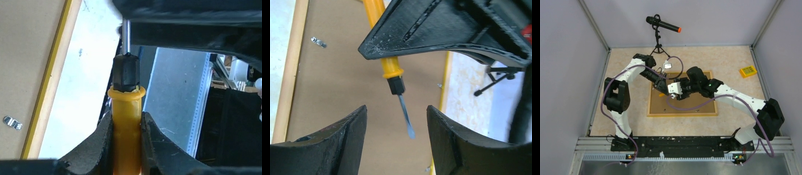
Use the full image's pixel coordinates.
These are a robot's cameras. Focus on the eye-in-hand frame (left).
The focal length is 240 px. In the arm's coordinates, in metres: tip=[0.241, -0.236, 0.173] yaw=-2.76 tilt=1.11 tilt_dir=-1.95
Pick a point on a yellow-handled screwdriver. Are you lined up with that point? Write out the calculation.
Yellow-handled screwdriver: at (127, 143)
Going straight down, the gripper lands at: (0, 91)
Error right in the image ≈ -0.021 m (measured parallel to the ground, though from here the point appears right of the landing spot)
Error up in the image ≈ -0.006 m
Image right, in the arm's axes = (cos(yaw), sin(yaw)) = (cos(-2.76), sin(-2.76)) = (-0.928, -0.372)
Image up, in the arm's axes = (-sin(yaw), cos(yaw)) = (0.372, -0.928)
Move = error right · image right + error up · image up = -0.021 · (-0.928, -0.372) + (-0.006) · (0.372, -0.928) = (0.017, 0.013) m
Target = tip + move = (0.241, -0.236) + (0.017, 0.013) = (0.258, -0.223) m
Distance to move = √(0.017² + 0.013²) = 0.021 m
Lined up (within 0.02 m)? 0.021 ≥ 0.02, so no
